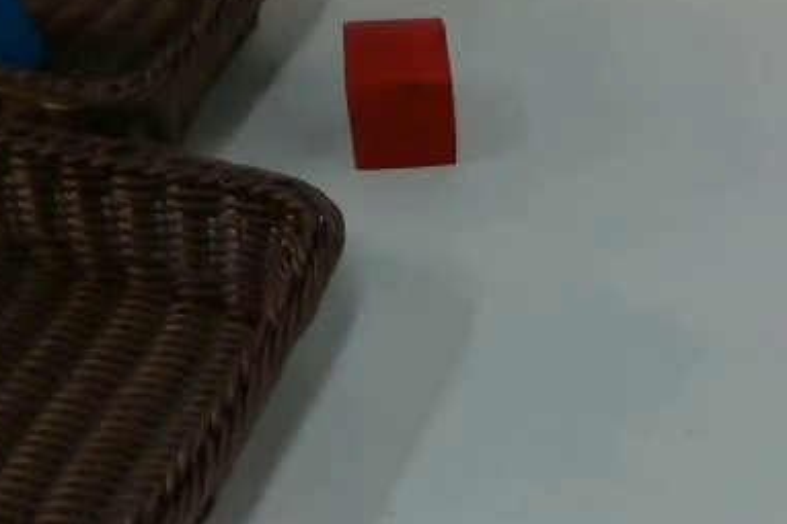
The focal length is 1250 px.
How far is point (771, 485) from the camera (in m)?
0.475
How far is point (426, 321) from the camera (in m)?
0.533
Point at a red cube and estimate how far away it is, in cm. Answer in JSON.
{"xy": [397, 60], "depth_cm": 57.0}
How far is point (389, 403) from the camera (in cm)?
50.3
